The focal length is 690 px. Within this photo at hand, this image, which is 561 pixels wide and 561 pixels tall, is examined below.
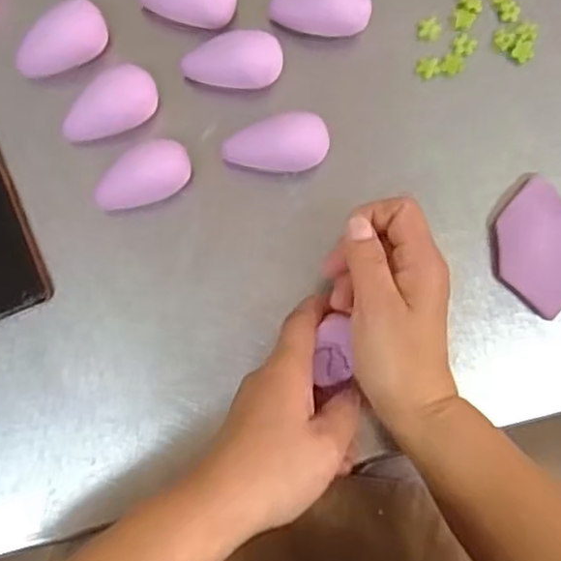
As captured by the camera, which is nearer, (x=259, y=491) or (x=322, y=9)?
(x=259, y=491)

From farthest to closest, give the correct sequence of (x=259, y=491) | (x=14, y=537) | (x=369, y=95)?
(x=369, y=95) → (x=14, y=537) → (x=259, y=491)

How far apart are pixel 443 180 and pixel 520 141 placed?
0.203 feet

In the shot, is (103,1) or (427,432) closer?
(427,432)

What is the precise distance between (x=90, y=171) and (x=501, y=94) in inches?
11.56

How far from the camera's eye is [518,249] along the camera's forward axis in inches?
18.12

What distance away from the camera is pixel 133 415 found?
450 mm

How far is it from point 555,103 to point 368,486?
30.4 cm

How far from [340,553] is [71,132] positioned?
1.150 feet

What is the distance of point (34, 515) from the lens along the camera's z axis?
44.0cm

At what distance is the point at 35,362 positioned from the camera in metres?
0.458

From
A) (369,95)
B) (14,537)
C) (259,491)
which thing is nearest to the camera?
(259,491)

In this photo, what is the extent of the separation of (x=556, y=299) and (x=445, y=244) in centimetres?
8.2

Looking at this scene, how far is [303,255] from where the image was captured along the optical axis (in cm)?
47.5

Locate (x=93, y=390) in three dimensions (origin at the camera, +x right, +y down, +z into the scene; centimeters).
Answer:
(-12.3, 7.2, 45.3)

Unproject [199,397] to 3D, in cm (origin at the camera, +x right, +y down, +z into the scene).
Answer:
(-5.4, 7.7, 45.7)

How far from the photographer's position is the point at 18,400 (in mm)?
455

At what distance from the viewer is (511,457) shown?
0.347 m

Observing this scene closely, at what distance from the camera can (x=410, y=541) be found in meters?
0.473

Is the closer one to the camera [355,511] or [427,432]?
[427,432]

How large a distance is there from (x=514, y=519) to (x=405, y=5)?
0.357 metres

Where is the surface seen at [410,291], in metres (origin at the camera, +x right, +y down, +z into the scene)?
(0.070, 0.006, 0.370)

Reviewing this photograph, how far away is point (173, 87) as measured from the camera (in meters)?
0.498
